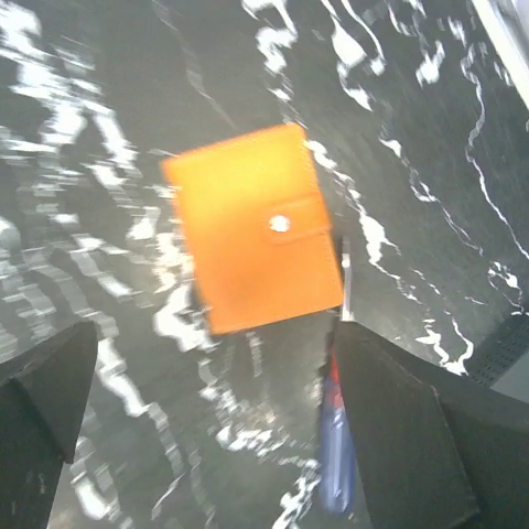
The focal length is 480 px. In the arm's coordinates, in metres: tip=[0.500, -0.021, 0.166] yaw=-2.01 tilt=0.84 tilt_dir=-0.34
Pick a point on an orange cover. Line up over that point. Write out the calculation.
Orange cover: pixel (250, 209)
Going straight down, the gripper lands at: (239, 293)
Offset right in the image ≈ 0.006 m
Offset up in the image ≈ 0.048 m
Image right, in the arm's axes = (cos(yaw), sin(yaw)) = (cos(-2.01), sin(-2.01)) = (-0.425, -0.905)
Image up, in the arm's axes = (-sin(yaw), cos(yaw)) = (0.905, -0.425)
Move = offset right · image right + offset up · image up = 0.006 · (-0.425, -0.905) + 0.048 · (0.905, -0.425) = (0.041, -0.026) m
Goal = tip + move = (0.500, -0.021) + (0.041, -0.026) = (0.541, -0.047) m
Length of the move = √(0.041² + (-0.026)²) = 0.049 m
Lined up already (within 0.02 m)? 0.049 ≥ 0.02, so no
